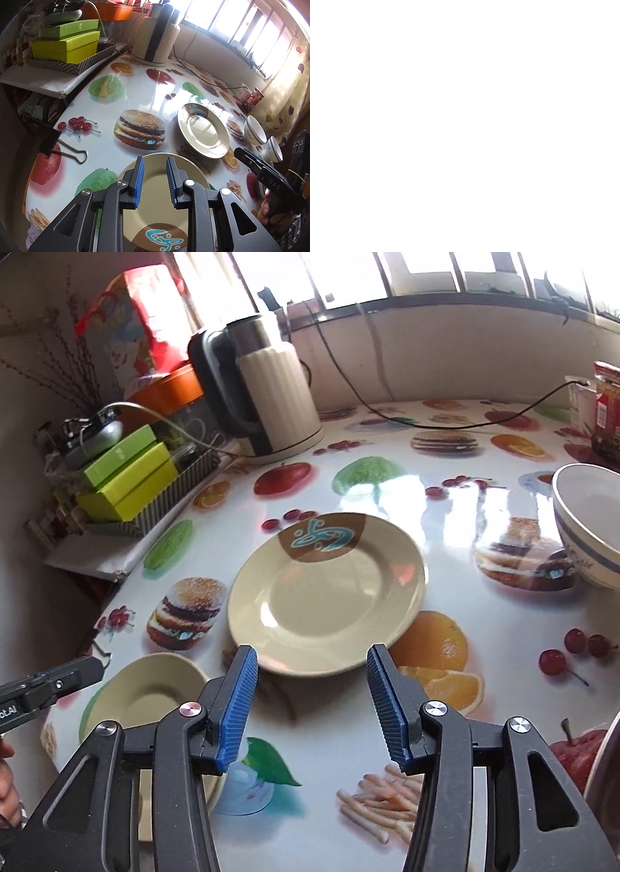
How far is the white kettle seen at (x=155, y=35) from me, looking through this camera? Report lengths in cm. around 24.6 centimetres
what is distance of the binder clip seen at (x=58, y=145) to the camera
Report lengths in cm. around 14.8 centimetres
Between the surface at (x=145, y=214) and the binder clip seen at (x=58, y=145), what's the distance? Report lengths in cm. around 17.1 centimetres
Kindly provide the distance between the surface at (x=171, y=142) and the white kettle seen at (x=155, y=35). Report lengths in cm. around 28.2 centimetres
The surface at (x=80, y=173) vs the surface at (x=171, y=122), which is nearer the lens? the surface at (x=80, y=173)
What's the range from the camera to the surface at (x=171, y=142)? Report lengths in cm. around 22.2 centimetres
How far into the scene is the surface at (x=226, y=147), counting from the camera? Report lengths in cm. around 23.7 centimetres
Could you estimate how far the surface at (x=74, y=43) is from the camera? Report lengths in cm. around 20.1 centimetres
